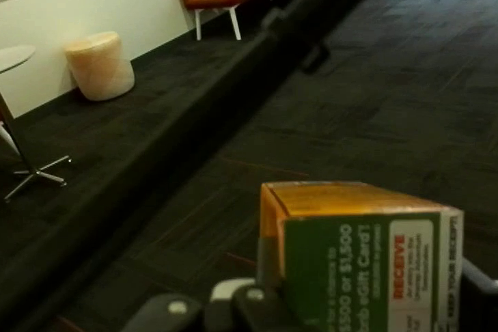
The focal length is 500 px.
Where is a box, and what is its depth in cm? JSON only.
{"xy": [371, 240], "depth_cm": 13.5}
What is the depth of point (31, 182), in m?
3.175
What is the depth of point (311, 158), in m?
2.618
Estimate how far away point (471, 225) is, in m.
1.890
